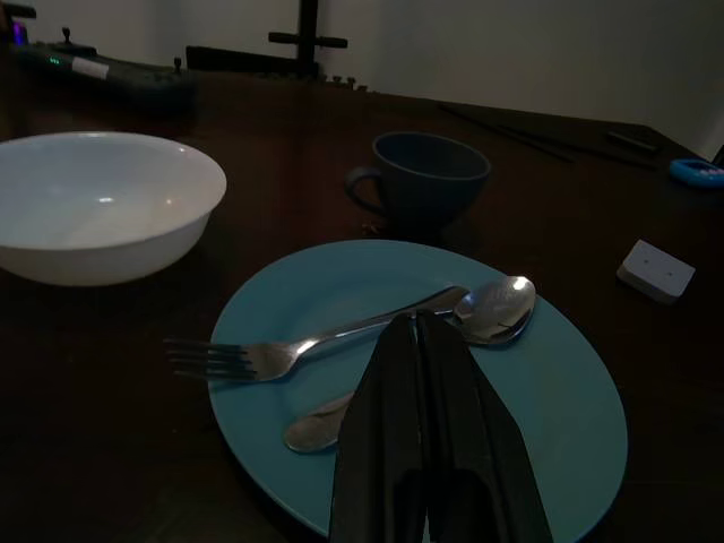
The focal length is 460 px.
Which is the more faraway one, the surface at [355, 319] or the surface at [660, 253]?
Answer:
the surface at [660, 253]
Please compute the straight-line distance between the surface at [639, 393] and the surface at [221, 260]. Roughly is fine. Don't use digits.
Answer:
twenty-seven centimetres
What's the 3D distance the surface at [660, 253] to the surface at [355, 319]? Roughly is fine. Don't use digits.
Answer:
twenty-nine centimetres
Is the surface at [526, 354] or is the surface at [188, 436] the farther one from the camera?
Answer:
the surface at [526, 354]
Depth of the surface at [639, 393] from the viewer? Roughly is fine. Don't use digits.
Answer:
twenty-seven centimetres
